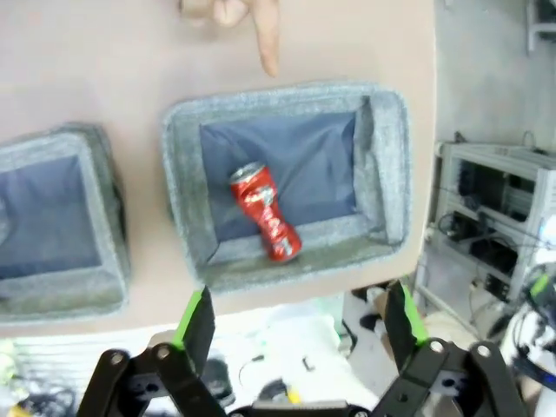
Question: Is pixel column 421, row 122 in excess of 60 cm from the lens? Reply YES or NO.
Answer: NO

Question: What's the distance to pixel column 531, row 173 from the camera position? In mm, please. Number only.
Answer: 991

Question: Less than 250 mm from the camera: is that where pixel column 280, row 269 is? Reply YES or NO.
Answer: NO

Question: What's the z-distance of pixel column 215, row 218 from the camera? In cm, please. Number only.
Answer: 40.3

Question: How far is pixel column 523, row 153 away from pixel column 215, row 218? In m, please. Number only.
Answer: 1.756

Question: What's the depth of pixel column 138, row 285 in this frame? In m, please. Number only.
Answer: 0.410

